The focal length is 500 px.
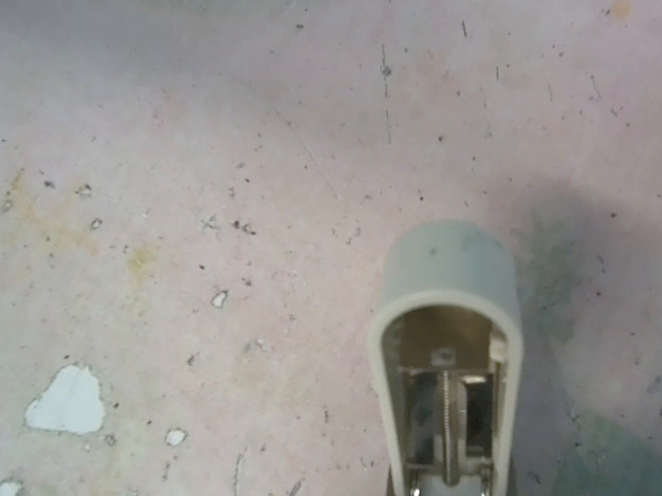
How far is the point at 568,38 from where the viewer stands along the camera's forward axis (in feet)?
0.48

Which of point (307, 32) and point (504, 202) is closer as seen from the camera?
point (504, 202)

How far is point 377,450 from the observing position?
12.5cm

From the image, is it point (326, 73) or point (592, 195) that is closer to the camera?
point (592, 195)

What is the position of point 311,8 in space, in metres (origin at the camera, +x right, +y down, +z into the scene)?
(-0.003, -0.068, 0.172)

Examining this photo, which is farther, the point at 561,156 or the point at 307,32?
the point at 307,32

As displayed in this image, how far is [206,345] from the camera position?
0.15 metres

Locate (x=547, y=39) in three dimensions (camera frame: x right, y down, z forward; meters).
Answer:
(0.066, -0.059, 0.150)

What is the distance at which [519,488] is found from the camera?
11.3cm

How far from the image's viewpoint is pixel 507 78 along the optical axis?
0.15 m

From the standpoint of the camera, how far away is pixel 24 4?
7.74 inches

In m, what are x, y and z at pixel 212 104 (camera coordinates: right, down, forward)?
(-0.033, -0.039, 0.169)

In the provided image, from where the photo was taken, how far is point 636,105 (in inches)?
5.37

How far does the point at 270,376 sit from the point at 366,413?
28 mm

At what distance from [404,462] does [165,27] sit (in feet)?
0.49

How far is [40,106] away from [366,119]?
100mm

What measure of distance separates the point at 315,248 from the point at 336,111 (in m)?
0.04

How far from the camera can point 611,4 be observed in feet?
0.49

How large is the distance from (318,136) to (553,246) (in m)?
0.07

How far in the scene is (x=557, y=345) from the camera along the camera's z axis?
0.399ft

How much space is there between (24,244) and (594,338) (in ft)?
0.53
